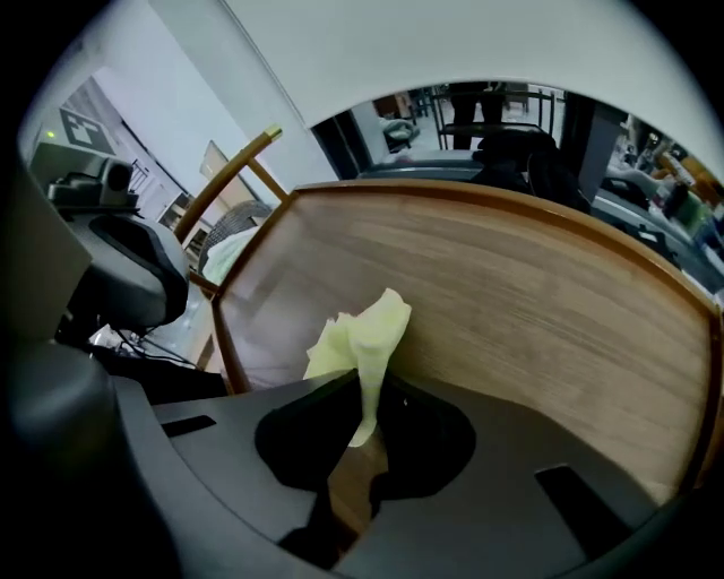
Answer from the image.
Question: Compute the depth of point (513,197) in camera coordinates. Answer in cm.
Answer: About 10.3cm from the camera.

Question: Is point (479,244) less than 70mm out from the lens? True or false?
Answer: False

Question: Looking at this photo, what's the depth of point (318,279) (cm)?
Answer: 17.2cm from the camera.

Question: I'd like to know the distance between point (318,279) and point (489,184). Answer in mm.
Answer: The distance is about 483mm.

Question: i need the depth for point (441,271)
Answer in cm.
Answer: Close to 12.0cm.

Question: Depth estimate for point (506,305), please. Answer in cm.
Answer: 9.0cm from the camera.

